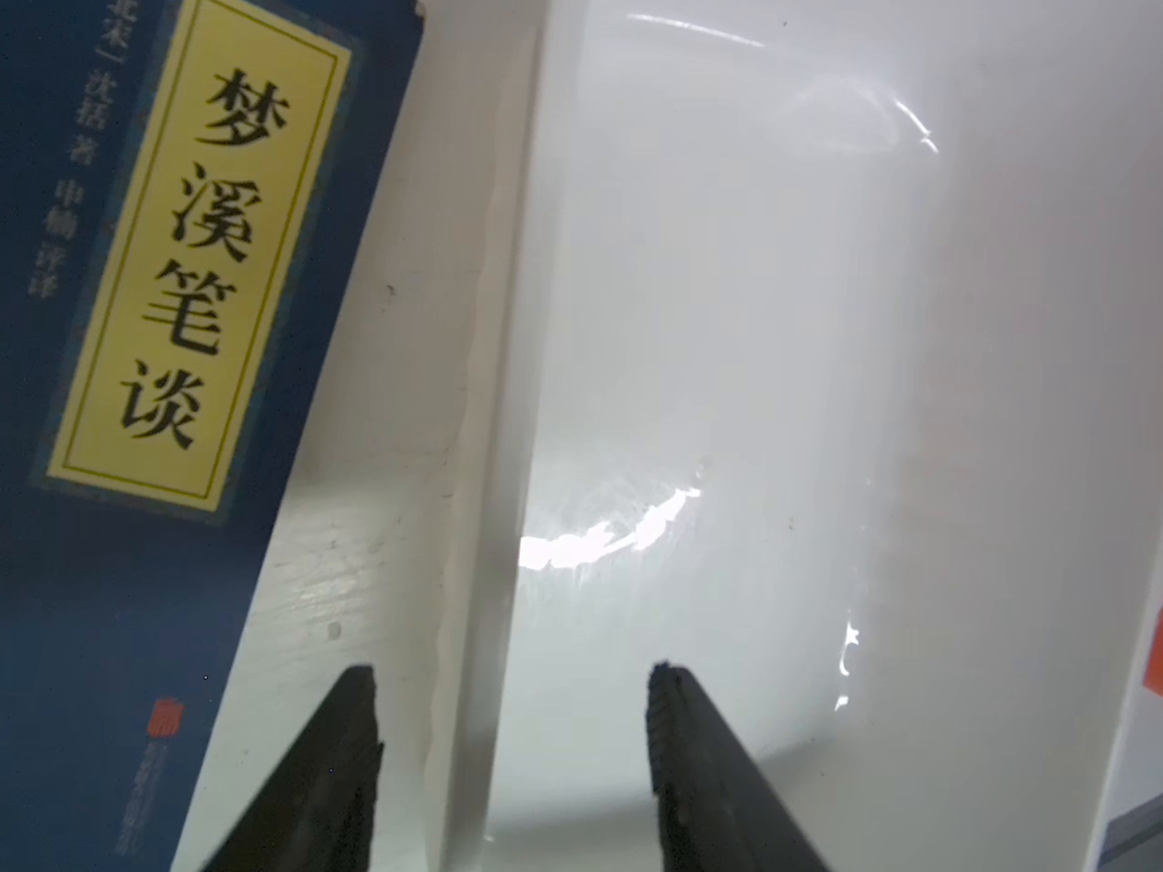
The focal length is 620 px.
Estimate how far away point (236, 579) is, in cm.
12.8
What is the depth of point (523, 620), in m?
0.162
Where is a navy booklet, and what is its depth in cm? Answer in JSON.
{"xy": [29, 97], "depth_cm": 10.8}
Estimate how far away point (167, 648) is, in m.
0.125
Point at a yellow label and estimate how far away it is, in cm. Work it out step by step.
Position in the image: (238, 123)
Edge pixels: (130, 494), (271, 13)
Span in pixels = √((271 − 130)² + (494 − 13)²) = 501 px
Actual span ≈ 9.1 cm
Depth = focal length × actual span / span in pixels = 620 × 9.1 / 501 = 11.3 cm
